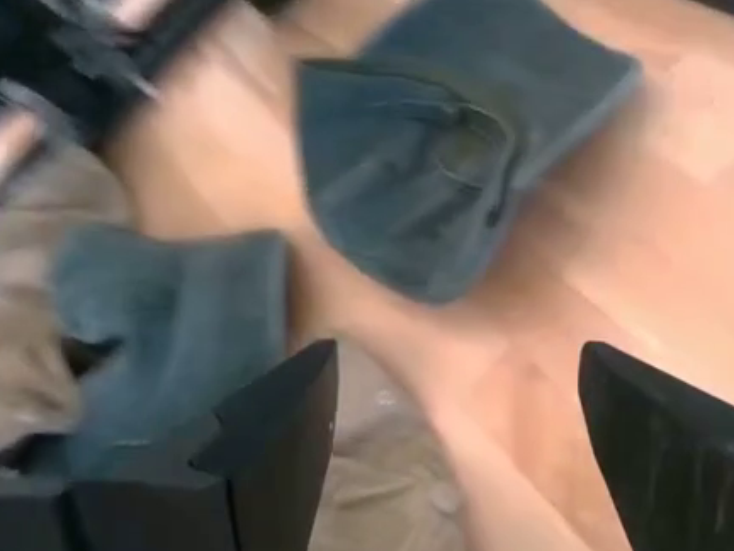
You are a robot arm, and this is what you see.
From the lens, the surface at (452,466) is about 306 mm away.
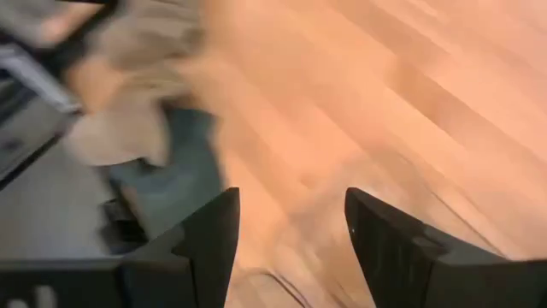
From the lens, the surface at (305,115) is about 423 mm away.
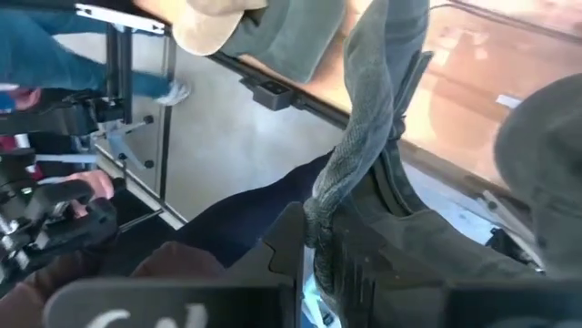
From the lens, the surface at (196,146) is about 2089 mm away.
